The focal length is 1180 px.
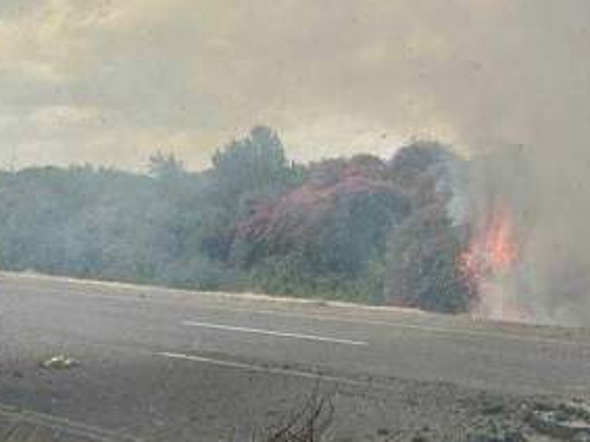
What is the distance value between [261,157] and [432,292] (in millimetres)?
17696

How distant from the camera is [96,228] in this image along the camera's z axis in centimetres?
3809

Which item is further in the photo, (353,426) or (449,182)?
(449,182)

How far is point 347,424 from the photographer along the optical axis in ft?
31.6

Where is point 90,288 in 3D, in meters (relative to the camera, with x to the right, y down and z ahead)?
(-4.51, 1.54, 27.29)

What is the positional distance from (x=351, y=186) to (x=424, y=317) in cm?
1111

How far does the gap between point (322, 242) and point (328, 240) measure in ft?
0.55

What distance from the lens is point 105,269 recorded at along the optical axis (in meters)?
34.1

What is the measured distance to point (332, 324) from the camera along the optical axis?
18843 millimetres

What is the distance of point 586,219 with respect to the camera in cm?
2294

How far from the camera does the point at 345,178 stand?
34330mm

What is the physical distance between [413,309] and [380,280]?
308 centimetres

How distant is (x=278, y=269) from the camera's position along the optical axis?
95.2 feet

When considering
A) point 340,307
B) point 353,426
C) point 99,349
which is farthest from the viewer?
point 340,307

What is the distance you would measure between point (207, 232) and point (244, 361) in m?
20.4

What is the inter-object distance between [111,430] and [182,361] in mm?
4094

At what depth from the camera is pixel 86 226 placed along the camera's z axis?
38849 mm

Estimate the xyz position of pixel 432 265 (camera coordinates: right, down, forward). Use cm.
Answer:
(285, 92, 2444)

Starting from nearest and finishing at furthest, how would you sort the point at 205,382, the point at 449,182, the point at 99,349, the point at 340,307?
1. the point at 205,382
2. the point at 99,349
3. the point at 340,307
4. the point at 449,182

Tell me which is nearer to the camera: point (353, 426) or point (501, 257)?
point (353, 426)

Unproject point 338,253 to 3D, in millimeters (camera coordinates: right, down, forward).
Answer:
(1064, 782, 28770)

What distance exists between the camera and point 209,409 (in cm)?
1035
